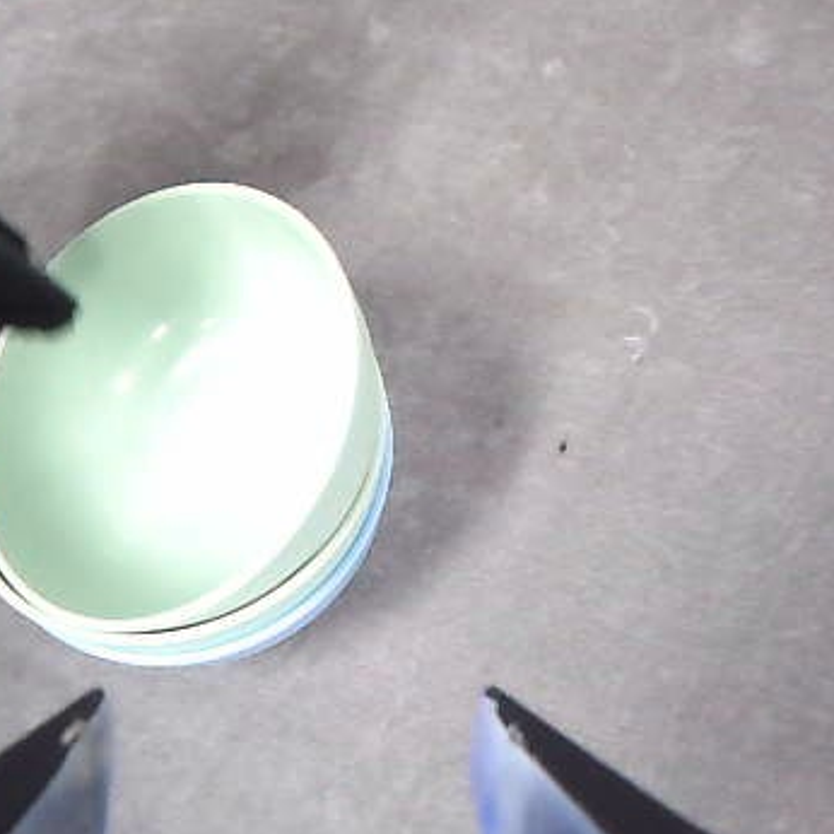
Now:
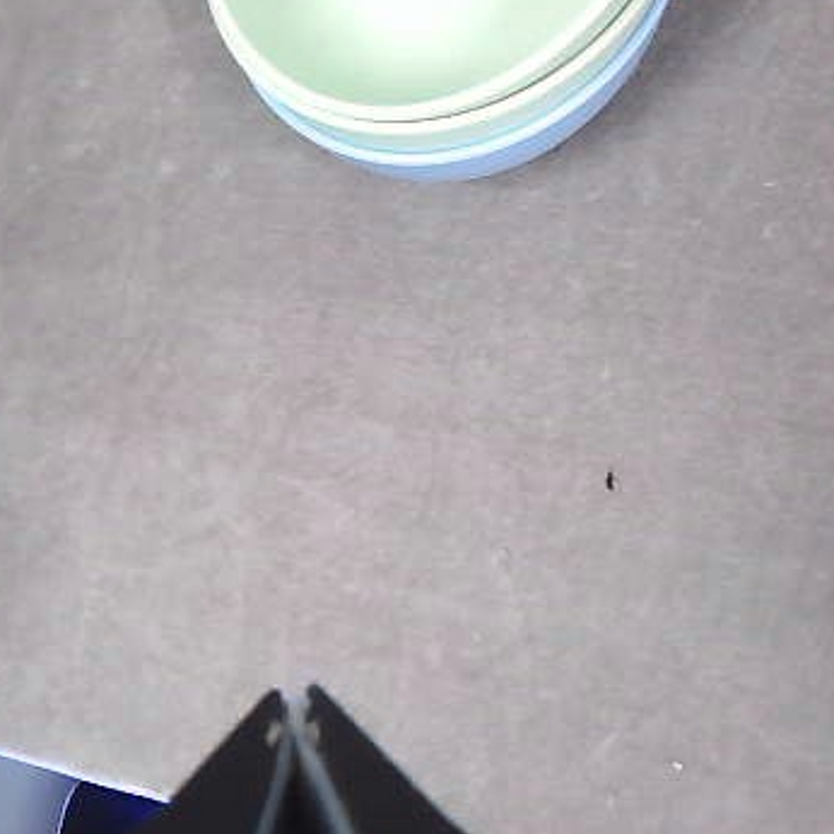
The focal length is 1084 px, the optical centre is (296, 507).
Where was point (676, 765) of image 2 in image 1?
out of view
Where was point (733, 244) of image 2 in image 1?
out of view
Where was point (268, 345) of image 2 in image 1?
[421, 683]
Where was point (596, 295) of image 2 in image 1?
[785, 734]
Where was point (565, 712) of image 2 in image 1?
out of view
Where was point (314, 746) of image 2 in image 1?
on the gripper
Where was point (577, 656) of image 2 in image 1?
out of view
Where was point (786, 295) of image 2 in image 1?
out of view
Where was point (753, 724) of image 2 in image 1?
out of view
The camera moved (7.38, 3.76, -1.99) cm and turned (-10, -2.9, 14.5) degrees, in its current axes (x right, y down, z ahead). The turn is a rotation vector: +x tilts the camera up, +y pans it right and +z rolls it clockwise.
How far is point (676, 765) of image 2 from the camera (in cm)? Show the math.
Match in image 1: out of view, so can't triangulate
Estimated depth ≈ 31.9 cm
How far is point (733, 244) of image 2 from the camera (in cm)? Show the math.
Match in image 1: out of view, so can't triangulate
Estimated depth ≈ 33.3 cm
